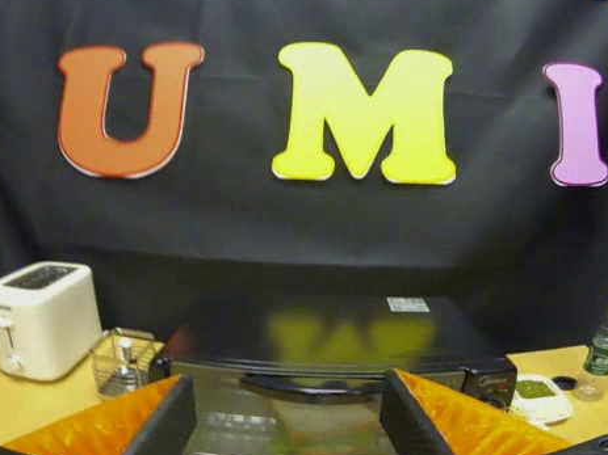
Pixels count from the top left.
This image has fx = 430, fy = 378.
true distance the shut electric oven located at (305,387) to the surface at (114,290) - 59.6 cm
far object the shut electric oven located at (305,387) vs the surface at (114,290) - The surface at (114,290)
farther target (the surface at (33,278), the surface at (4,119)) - The surface at (4,119)
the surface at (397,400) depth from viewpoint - 14.1 cm
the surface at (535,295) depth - 77.8 cm
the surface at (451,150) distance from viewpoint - 76.3 cm
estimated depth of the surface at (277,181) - 76.9 cm
